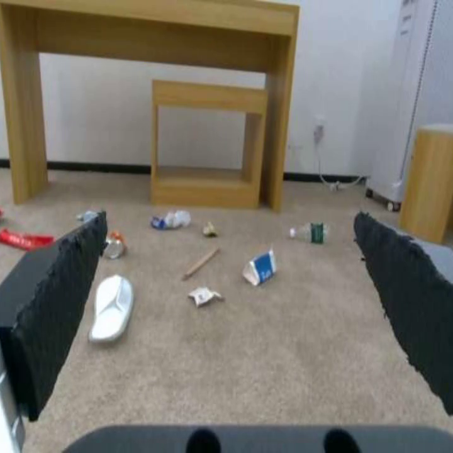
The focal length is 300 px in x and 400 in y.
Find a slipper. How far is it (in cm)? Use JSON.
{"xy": [116, 293], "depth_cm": 83.8}
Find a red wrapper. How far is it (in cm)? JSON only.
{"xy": [23, 241], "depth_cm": 108.8}
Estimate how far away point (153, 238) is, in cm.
126.3
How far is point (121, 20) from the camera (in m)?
1.593
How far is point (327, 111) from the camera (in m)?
2.212
